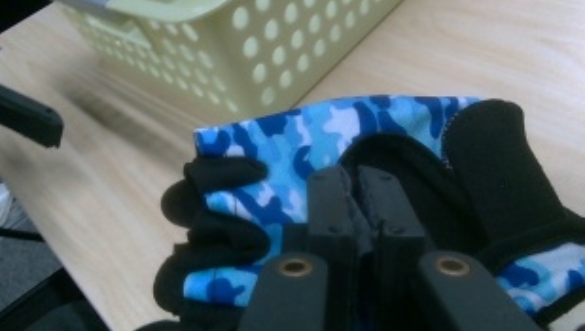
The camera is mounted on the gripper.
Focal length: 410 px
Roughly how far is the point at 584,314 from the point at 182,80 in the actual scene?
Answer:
221 mm.
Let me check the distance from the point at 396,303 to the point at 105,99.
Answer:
281 mm.
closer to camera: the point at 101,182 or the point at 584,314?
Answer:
The point at 584,314.
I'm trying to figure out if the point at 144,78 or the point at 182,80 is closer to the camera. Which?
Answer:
The point at 182,80.
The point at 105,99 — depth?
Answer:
299 mm.
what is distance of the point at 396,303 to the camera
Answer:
74 mm.
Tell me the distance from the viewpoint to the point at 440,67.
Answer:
233 mm.
